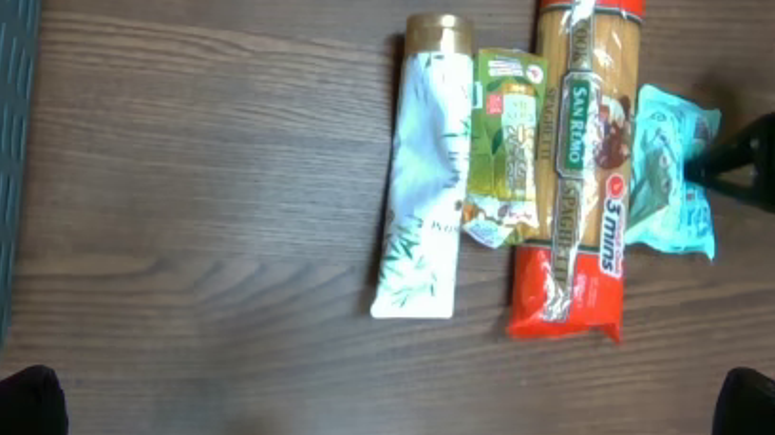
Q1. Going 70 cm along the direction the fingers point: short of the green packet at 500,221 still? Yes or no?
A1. no

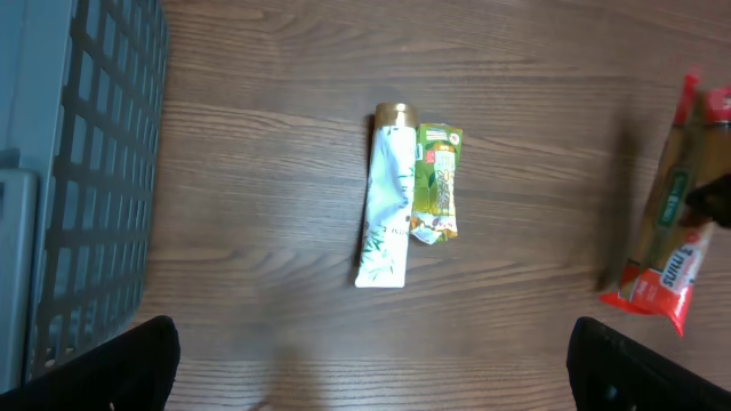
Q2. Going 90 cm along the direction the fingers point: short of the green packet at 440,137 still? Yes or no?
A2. no

